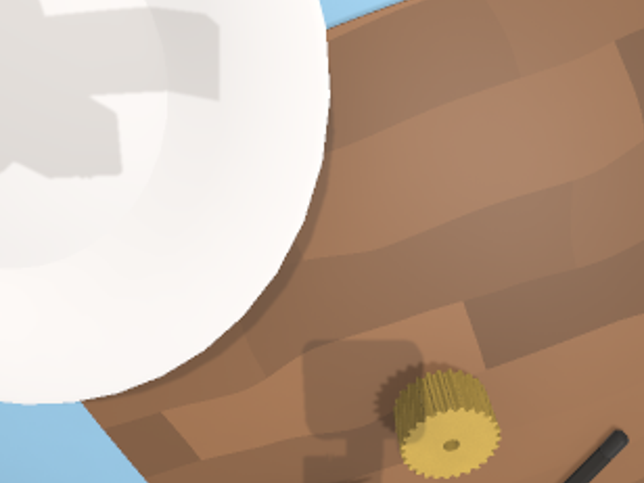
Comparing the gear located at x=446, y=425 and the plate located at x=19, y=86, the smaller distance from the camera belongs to the plate.
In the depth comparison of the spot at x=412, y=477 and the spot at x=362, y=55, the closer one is the spot at x=362, y=55.
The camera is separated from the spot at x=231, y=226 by 0.197 m.
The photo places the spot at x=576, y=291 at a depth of 0.234 m.
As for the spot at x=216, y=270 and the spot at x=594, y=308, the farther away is the spot at x=594, y=308.
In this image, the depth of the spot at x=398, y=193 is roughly 0.212 m.
